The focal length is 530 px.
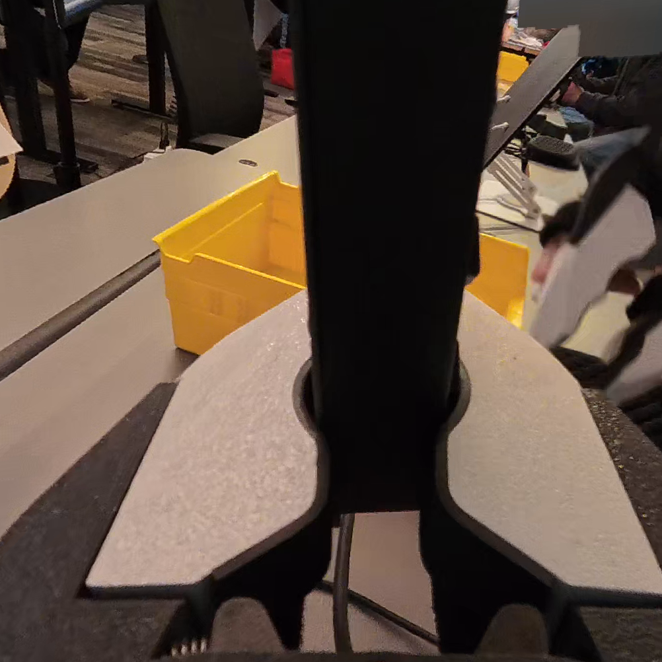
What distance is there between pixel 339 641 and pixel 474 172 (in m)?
0.28

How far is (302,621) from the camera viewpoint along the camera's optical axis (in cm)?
29.0

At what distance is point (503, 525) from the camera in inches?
2.67

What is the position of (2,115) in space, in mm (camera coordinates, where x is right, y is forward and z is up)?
(-212, 375, 142)

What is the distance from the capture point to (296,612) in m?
0.29

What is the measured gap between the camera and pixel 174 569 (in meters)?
0.07

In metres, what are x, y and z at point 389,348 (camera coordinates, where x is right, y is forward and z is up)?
(0.009, 0.077, -0.003)

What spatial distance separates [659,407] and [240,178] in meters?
0.65

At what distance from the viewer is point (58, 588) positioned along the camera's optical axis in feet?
0.22

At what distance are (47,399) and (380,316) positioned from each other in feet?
1.27

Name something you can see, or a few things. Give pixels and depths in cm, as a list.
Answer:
- yellow bin (225,269): 39.4 cm
- hub (404,104): 5.6 cm

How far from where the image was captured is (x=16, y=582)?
6.7cm

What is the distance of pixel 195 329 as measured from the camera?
44.5 centimetres

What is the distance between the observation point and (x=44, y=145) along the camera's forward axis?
98.71 inches

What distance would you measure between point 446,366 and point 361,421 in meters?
0.02
